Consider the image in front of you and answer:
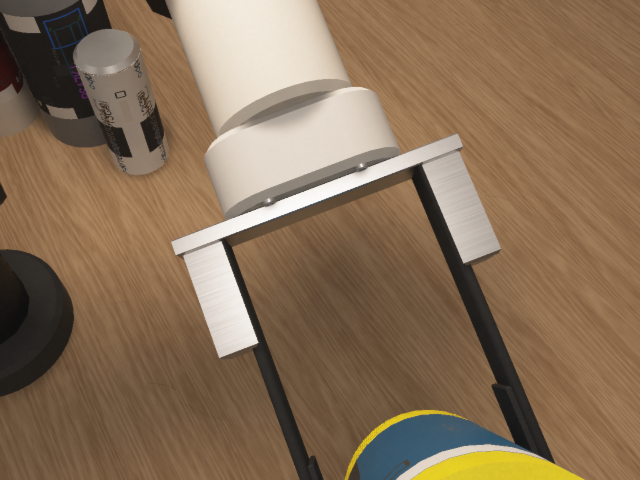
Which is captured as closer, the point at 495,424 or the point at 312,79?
the point at 312,79

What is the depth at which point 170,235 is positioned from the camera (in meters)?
0.600

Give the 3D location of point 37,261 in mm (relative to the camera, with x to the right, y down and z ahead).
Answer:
(-229, 17, 545)

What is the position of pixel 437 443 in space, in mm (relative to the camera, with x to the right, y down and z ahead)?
(32, 55, 182)

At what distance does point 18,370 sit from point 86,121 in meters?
0.244

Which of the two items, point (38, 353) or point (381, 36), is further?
point (381, 36)

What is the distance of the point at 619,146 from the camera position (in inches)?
25.89

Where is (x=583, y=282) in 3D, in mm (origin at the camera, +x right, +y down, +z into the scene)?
(225, 36, 575)

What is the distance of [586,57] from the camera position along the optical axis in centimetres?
72.6

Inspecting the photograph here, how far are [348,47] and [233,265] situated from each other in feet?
1.803

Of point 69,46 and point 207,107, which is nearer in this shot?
point 207,107

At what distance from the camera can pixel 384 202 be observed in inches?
24.43

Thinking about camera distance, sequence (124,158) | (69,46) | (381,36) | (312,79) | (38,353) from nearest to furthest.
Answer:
(312,79) < (38,353) < (69,46) < (124,158) < (381,36)

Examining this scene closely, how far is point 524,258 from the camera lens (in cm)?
58.8

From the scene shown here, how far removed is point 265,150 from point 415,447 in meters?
0.107

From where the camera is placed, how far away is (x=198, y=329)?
0.551m

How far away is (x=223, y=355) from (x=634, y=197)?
0.519 m

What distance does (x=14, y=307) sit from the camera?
1.638 feet

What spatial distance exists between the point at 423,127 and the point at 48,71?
0.350 metres

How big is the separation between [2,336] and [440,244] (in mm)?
384

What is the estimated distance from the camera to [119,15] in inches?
30.00

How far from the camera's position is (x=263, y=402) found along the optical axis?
51.7cm

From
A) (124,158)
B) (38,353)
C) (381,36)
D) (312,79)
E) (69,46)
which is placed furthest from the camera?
(381,36)
